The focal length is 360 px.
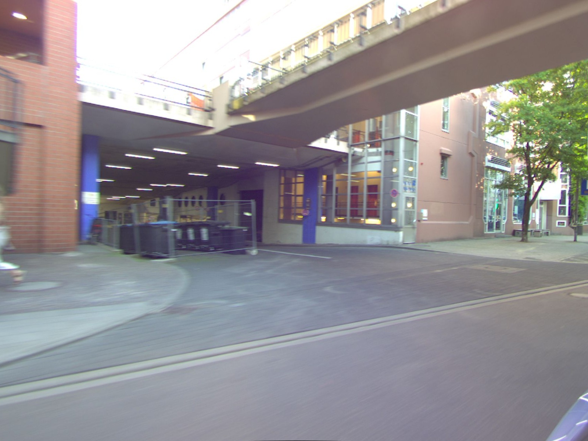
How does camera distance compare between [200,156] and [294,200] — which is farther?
[294,200]

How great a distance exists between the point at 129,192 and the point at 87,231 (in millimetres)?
27057

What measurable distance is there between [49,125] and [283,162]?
12283 millimetres

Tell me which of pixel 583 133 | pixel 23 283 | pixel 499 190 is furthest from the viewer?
pixel 499 190

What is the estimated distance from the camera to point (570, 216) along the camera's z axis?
1192 inches

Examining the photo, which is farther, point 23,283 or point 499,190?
point 499,190

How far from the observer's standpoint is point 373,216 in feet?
76.5

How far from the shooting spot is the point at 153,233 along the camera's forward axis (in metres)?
12.9

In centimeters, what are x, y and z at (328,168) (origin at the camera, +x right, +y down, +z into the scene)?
(219, -323, 2329)

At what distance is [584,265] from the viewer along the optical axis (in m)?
11.3

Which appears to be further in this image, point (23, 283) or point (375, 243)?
point (375, 243)

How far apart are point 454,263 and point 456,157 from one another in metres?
11.4

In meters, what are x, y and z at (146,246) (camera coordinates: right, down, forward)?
(-5.47, 0.92, 13.61)

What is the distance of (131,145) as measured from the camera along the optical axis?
54.3 ft

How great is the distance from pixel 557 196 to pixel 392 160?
18671mm

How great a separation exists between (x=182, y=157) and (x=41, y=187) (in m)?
11.2

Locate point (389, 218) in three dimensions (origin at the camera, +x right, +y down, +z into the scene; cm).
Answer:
(527, -12, 2010)

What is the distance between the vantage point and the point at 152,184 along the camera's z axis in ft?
113

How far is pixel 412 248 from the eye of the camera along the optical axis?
53.2ft

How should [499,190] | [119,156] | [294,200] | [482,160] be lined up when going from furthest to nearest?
1. [294,200]
2. [499,190]
3. [482,160]
4. [119,156]

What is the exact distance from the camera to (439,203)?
19830 millimetres

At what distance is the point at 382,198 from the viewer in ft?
66.1

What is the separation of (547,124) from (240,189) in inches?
876
